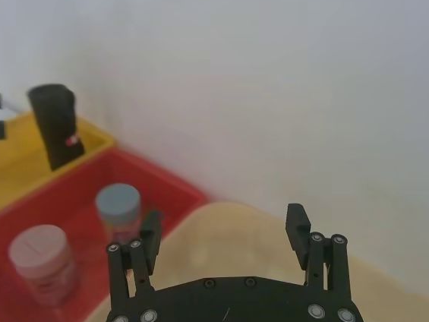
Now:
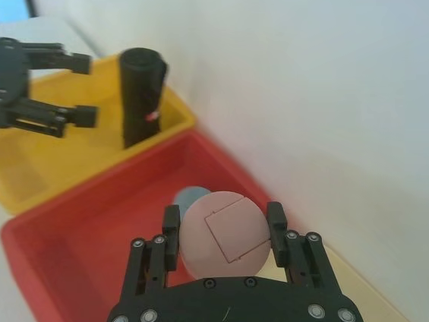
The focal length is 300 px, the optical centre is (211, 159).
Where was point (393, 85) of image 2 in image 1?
[225, 47]
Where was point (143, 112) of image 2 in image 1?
[61, 139]
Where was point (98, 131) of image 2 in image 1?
[30, 175]
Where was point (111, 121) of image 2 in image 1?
[42, 165]
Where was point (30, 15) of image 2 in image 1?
out of view
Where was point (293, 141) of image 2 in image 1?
[188, 124]
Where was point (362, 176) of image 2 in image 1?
[239, 127]
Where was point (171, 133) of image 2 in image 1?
[94, 153]
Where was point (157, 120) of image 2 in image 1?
[78, 145]
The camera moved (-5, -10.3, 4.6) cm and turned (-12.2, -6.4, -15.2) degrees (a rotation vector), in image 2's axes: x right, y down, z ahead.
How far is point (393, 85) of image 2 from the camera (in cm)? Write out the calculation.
Same point in image 1: (225, 47)
Lens distortion: small
With the camera's turn undone = (225, 47) rotated by (12.2, 6.4, 15.2) degrees = (304, -22)
Disparity in y = -22 - 85 = -107 px
Pixels from centre = -22 - 159 = -181 px
Depth = (focal length * move down - pixels from centre * move ahead) / disparity = (300 * (-10.3) - (-181) * 4.6) / (-107) = (-3090 - (-832.6)) / (-107) = -2257.4 / (-107) = 21.1 cm
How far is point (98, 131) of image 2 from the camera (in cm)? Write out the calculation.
Same point in image 1: (30, 175)
Lens distortion: small
With the camera's turn undone = (30, 175) rotated by (12.2, 6.4, 15.2) degrees = (79, 70)
Disparity in y = 70 - 131 = -61 px
Pixels from centre = 70 - 159 = -89 px
Depth = (focal length * move down - pixels from centre * move ahead) / disparity = (300 * (-10.3) - (-89) * 4.6) / (-61) = (-3090 - (-409.4)) / (-61) = -2680.6 / (-61) = 43.9 cm
